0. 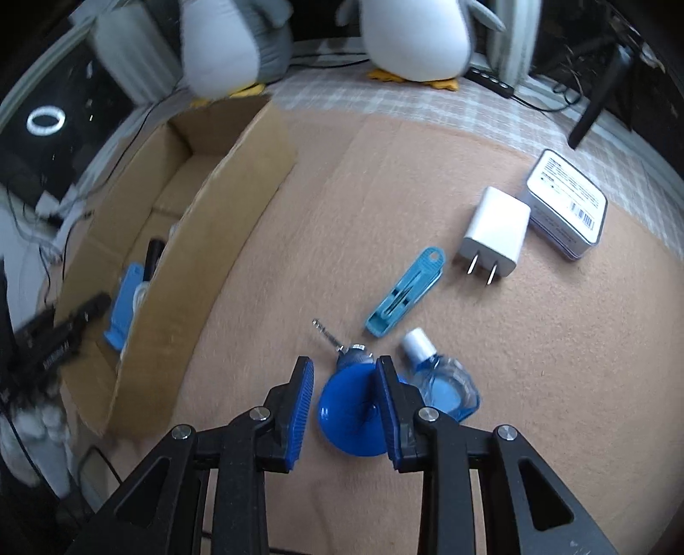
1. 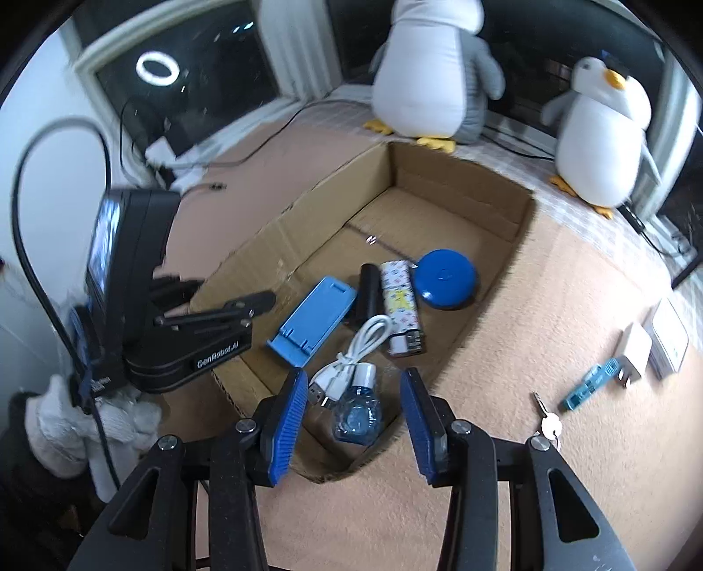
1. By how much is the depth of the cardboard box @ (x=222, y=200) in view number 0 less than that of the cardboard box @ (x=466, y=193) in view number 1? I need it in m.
0.095
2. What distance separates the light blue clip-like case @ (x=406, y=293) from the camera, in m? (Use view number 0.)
0.133
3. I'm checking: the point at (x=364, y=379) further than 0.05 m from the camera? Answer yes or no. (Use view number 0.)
yes
